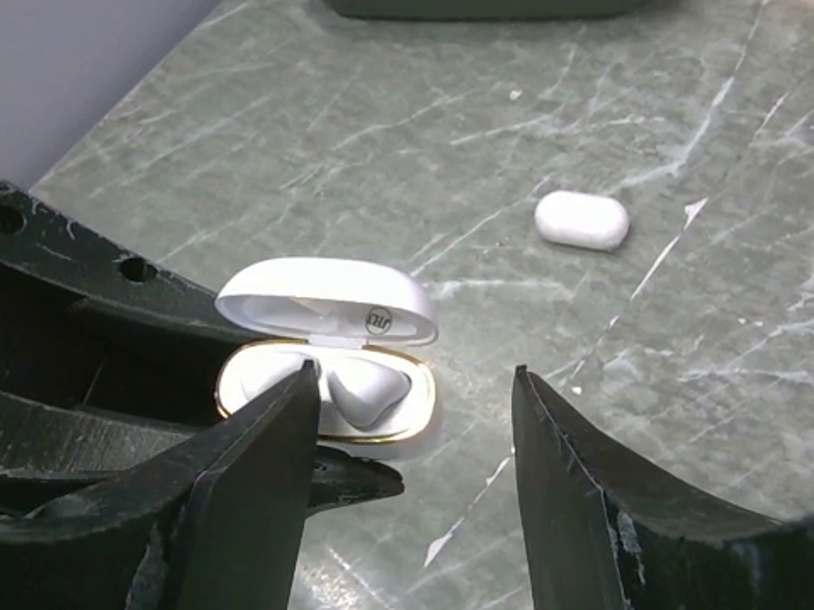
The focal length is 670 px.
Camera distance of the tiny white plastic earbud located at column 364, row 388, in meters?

0.156 m.

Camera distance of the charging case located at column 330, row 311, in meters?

0.159 m.

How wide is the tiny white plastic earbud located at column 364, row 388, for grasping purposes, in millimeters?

15 mm.

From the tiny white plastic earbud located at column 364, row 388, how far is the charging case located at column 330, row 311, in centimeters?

2.0 cm.

